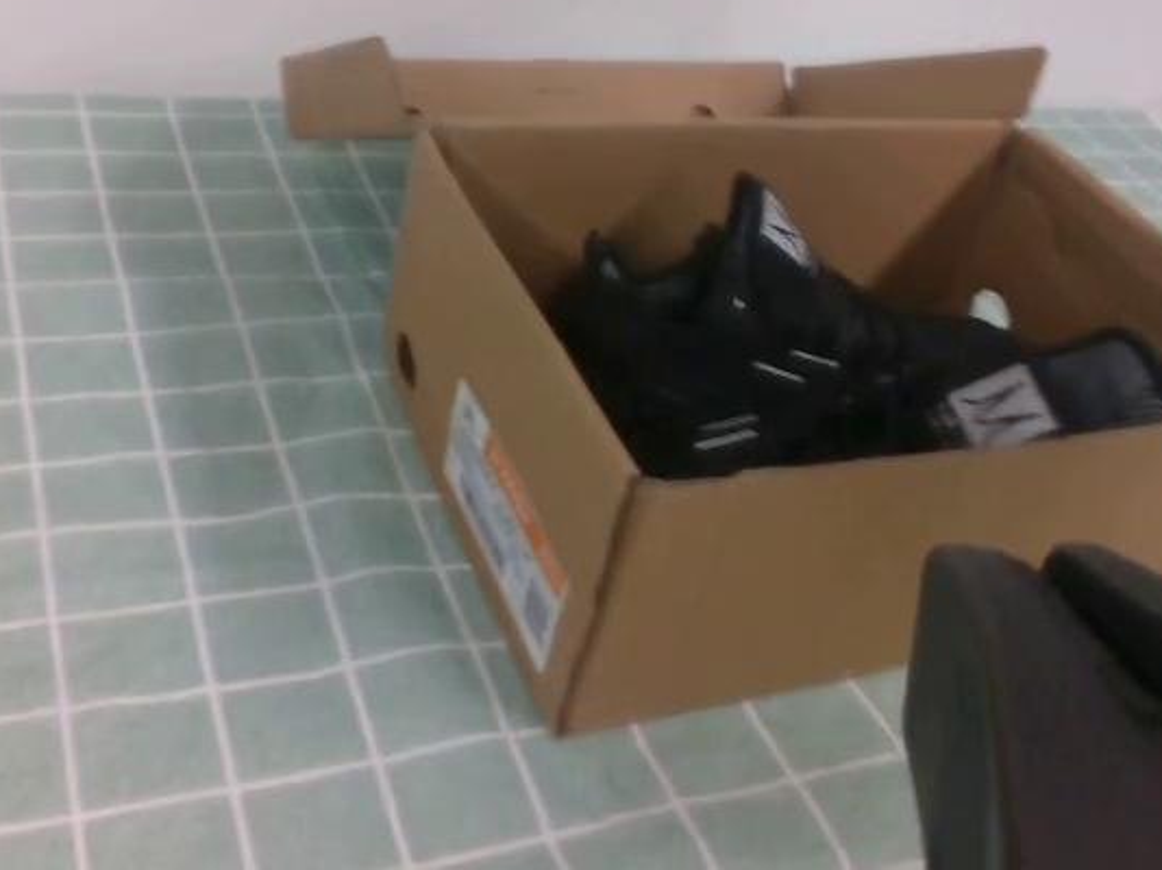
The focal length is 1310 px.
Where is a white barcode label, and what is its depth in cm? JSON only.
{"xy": [505, 527], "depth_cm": 46.0}
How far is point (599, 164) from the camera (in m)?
0.541
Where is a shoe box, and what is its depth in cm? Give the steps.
Pixel: (347, 88)
Endpoints: (283, 90), (1040, 67)
Size in pixels = sqrt((1040 - 283)**2 + (90 - 67)**2) = 757 px
True size ~ 36.0 cm
Depth = focal length * true size / size in pixels = 1310 * 36.0 / 757 = 62.3 cm
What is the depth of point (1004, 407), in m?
0.473
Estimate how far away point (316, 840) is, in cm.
40.1
